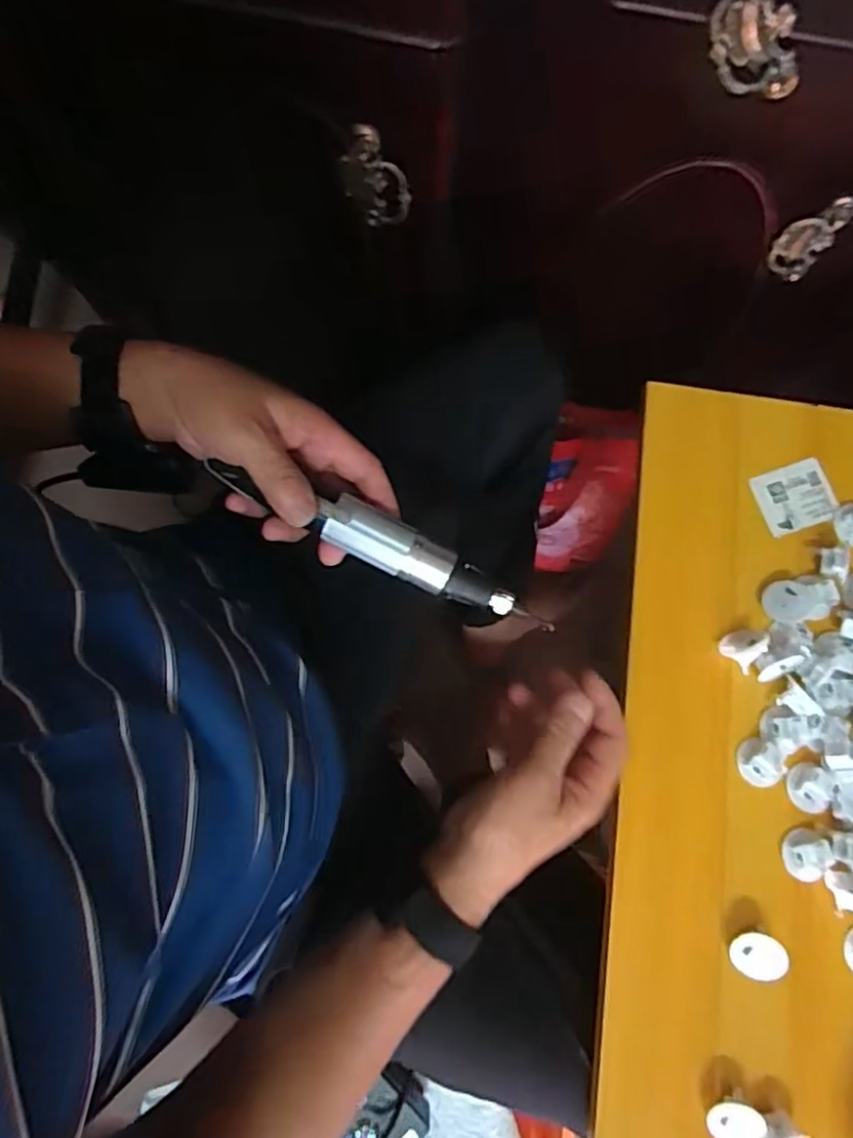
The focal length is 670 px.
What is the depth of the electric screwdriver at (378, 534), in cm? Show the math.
Edges: (228, 464), (546, 630)
Physical span across the line of sight ≈ 22.4 cm
Span in pixels = √((546 - 228)² + (630 - 464)²) = 359 px
Distance = focal length · physical span / span in pixels = 670 · 22.4 / 359 = 41.8 cm
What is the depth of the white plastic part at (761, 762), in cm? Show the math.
Edges: (758, 736), (758, 788)
Physical span across the line of sight ≈ 3.7 cm
Span in pixels = 788 - 736 = 52 px
Distance = focal length · physical span / span in pixels = 670 · 3.7 / 52 = 47.7 cm
